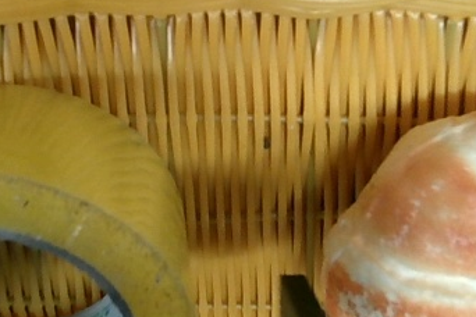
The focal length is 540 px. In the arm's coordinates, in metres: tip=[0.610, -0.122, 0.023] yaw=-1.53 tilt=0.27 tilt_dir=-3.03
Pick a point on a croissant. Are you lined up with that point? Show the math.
Croissant: at (462, 231)
Going straight down, the gripper lands at: (137, 288)
Offset right in the image ~ 0.084 m
Offset up in the image ~ 0.033 m
Image right, in the arm's axes = (cos(yaw), sin(yaw)) = (cos(-1.53), sin(-1.53)) = (0.041, -0.999)
Image up, in the arm's axes = (-sin(yaw), cos(yaw)) = (0.999, 0.041)
Move = offset right * image right + offset up * image up = 0.084 * (0.041, -0.999) + 0.033 * (0.999, 0.041) = (0.036, -0.083) m
Goal = tip + move = (0.610, -0.122) + (0.036, -0.083) = (0.646, -0.205) m
Length of the move = sqrt(0.036**2 + (-0.083)**2) = 0.090 m
Lined up (within 0.02 m)? 0.090 >= 0.02, so no
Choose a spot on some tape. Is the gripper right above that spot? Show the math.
Tape: at (29, 161)
Going straight down, the gripper lands at: (137, 288)
Offset right in the image ~ -0.022 m
Offset up in the image ~ 0.057 m
Image right, in the arm's axes = (cos(yaw), sin(yaw)) = (cos(-1.53), sin(-1.53)) = (0.041, -0.999)
Image up, in the arm's axes = (-sin(yaw), cos(yaw)) = (0.999, 0.041)
Move = offset right * image right + offset up * image up = -0.022 * (0.041, -0.999) + 0.057 * (0.999, 0.041) = (0.056, 0.024) m
Goal = tip + move = (0.610, -0.122) + (0.056, 0.024) = (0.666, -0.098) m
Length of the move = sqrt(0.056**2 + 0.024**2) = 0.061 m
Lined up (within 0.02 m)? 0.061 >= 0.02, so no
